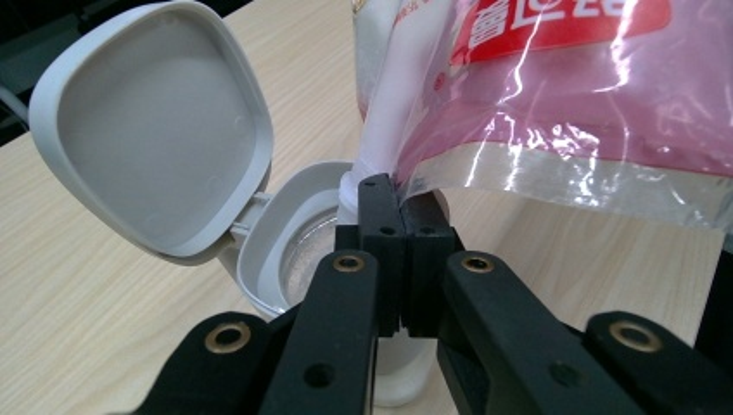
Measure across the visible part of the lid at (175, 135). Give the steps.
Actual size ≈ 7.6 cm
Opposite edges: (80, 40), (245, 205)
Size in the image = sqrt((245 - 80)^2 + (205 - 40)^2) = 233 px
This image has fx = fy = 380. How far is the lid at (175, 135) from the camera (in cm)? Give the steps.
Distance = focal length * actual size / size in the image = 380 * 7.6 / 233 = 12.4 cm
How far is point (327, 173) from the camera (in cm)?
16.9
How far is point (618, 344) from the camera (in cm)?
5.7
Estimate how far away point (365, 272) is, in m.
0.074
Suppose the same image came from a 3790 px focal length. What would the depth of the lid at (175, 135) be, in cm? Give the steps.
Distance = focal length * actual size / size in the image = 3790 * 7.6 / 233 = 123.6 cm
